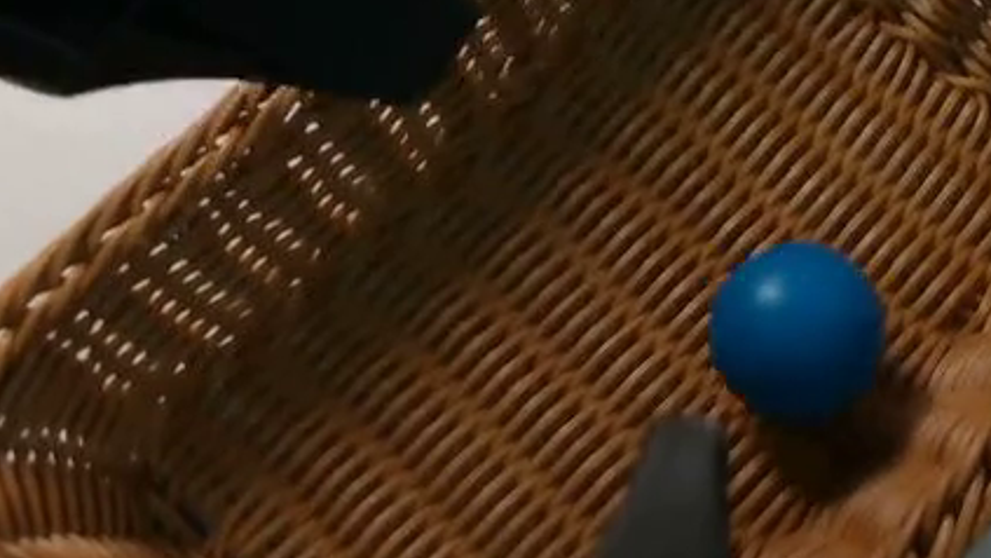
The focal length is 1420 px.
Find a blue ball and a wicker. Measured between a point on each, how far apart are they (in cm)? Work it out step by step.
Blue ball: pixel (797, 315), depth ≈ 34.3 cm
Wicker: pixel (324, 392), depth ≈ 37.6 cm
Gap in the image plane ≈ 12.4 cm
Depth gap = 37.6 − 34.3 = 3.3 cm
Distance = √(gap in the image plane² + depth gap²) = √(12.4² + 3.3²) = 12.8 cm
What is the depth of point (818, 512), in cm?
36.0
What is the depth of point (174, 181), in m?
0.34
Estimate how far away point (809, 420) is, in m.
0.35
